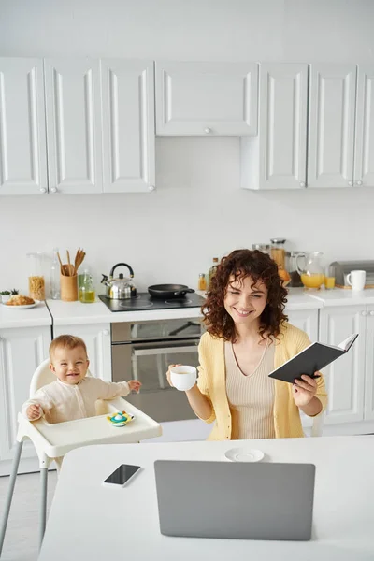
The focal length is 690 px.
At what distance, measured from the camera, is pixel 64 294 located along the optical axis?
157 inches

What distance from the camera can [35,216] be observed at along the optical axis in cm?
407

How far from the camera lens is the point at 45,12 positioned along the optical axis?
390 cm

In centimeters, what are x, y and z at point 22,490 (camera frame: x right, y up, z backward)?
(-85, -109, -356)

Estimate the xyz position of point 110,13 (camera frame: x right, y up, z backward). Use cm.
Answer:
(-44, 155, -399)

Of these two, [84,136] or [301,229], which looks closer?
[84,136]

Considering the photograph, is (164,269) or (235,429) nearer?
(235,429)

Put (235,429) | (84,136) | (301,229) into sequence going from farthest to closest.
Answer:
(301,229), (84,136), (235,429)

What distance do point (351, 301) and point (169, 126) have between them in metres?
1.44

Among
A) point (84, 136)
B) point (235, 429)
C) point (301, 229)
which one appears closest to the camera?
point (235, 429)

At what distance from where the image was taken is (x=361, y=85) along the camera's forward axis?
13.4 feet

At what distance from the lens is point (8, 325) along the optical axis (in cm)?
351

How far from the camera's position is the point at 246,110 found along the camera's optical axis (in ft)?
12.9

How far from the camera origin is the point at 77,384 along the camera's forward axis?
259 cm

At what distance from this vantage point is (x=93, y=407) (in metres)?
2.57

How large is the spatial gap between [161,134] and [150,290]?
0.90 metres

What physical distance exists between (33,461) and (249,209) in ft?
6.58

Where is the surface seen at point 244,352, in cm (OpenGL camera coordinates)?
(21, -26, -246)

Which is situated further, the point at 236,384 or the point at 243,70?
the point at 243,70

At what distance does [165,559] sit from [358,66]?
3.35 metres

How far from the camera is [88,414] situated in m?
2.56

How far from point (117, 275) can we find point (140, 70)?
1.23 meters

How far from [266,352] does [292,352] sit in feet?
0.30
